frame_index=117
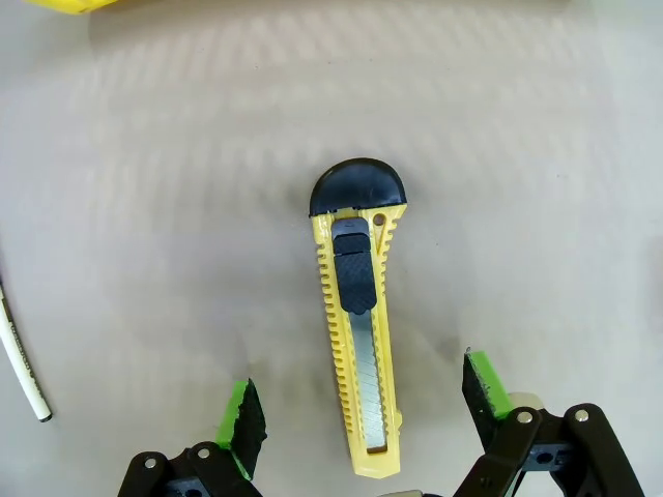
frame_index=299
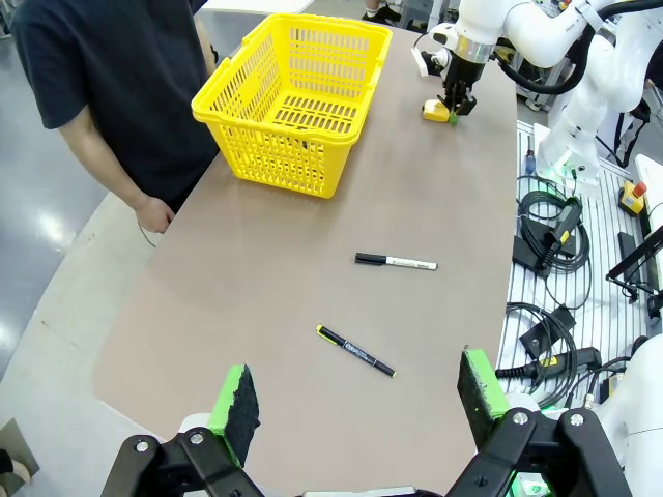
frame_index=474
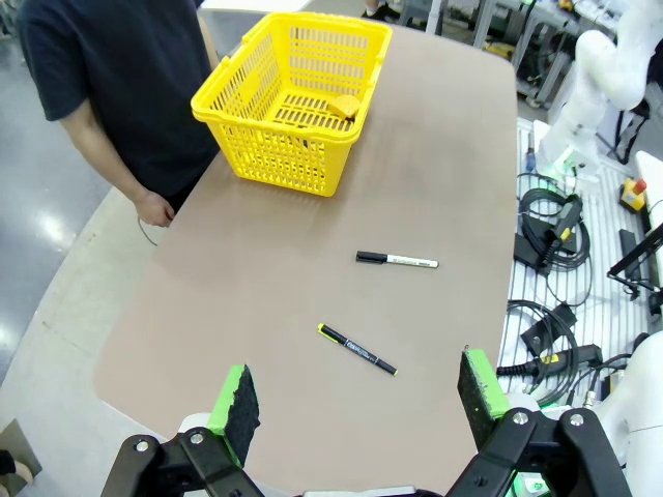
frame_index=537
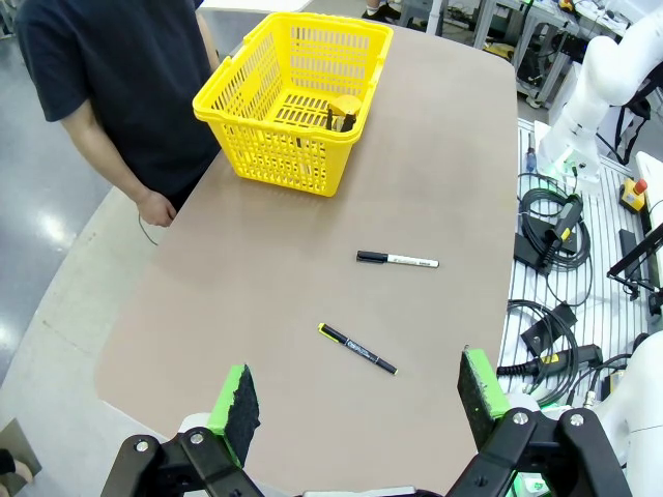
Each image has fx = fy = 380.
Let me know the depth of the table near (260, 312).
I'd estimate 56.3 centimeters.
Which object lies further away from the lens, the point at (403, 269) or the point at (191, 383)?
The farther one is the point at (403, 269).
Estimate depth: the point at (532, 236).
About 79.9 centimeters.
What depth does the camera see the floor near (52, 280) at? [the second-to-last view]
Depth: 151.9 centimeters.
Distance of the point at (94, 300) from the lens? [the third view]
148.3 centimeters, roughly.
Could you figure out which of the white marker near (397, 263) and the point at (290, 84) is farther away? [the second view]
I'd go with the point at (290, 84).
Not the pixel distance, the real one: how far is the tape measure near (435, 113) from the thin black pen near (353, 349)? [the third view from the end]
Straight line: 54.3 centimeters.
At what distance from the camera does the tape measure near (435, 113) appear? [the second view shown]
76.9 centimeters.
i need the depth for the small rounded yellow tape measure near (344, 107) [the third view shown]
Approximately 75.0 centimeters.
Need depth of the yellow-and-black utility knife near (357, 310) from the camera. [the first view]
Its depth is about 14.2 centimeters.
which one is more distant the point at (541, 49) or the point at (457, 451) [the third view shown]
The point at (541, 49) is further away.
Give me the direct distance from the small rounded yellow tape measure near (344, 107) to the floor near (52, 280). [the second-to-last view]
I get 168.2 centimeters.
